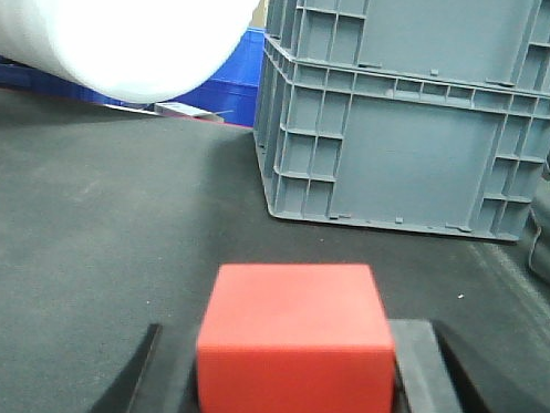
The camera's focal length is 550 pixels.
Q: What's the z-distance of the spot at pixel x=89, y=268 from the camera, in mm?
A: 614 millimeters
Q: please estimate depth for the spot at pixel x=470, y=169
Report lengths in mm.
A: 807 millimeters
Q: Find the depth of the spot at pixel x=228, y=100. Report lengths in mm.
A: 1644 millimeters
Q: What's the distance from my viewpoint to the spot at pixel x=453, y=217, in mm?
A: 830 millimeters
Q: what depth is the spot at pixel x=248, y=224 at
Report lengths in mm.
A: 795 millimeters
